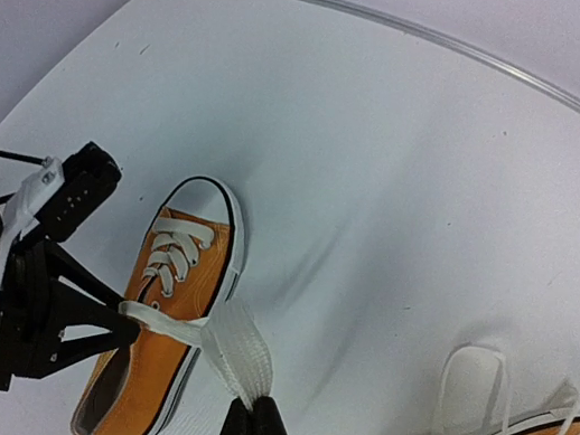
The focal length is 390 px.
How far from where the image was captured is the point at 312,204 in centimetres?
36.0

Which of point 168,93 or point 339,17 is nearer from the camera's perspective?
point 168,93

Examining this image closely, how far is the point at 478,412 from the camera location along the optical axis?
263 mm

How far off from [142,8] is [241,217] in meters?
0.467

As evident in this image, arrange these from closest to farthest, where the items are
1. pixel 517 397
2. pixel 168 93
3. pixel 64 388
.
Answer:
pixel 517 397 < pixel 64 388 < pixel 168 93

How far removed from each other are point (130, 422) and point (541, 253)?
381 millimetres

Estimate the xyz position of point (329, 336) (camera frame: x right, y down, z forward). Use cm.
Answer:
(3.3, 9.7, 30.5)

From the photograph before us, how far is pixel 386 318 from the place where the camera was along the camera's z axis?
0.308 metres

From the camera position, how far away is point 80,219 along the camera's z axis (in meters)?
0.187

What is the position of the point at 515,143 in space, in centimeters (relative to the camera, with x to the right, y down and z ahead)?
(24.8, -7.9, 37.0)

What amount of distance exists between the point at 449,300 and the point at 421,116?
19.9cm

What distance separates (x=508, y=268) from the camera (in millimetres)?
313

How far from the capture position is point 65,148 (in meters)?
0.429

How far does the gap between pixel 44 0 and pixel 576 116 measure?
77.9 cm

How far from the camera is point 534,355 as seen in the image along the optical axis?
277 millimetres

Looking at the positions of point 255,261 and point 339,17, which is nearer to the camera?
point 255,261

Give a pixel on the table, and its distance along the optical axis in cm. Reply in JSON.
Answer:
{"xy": [342, 395], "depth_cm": 28.3}

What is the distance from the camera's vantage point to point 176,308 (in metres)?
0.284
